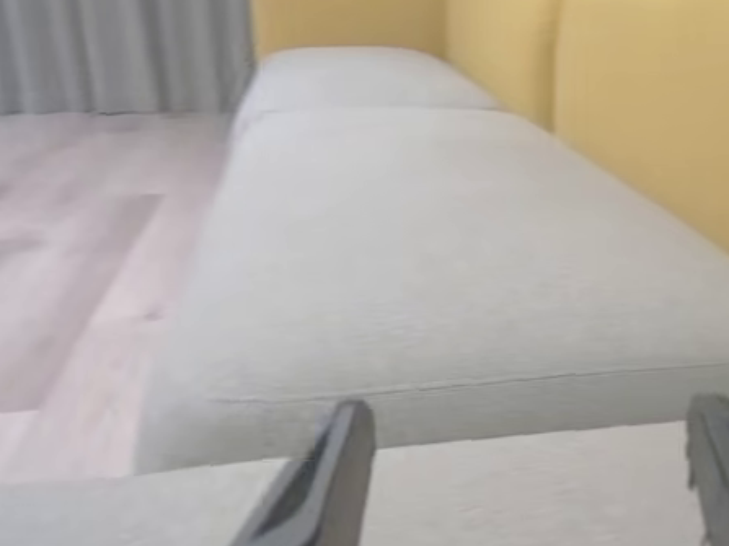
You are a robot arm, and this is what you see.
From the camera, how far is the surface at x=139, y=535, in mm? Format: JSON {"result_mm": 361}
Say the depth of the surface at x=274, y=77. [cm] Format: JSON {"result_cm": 202.6}
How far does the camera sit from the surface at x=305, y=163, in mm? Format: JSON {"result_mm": 1087}
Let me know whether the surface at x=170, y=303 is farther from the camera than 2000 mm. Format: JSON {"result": false}
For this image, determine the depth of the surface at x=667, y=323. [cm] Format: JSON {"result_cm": 60.5}
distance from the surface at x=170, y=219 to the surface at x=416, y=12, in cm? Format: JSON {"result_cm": 112.7}
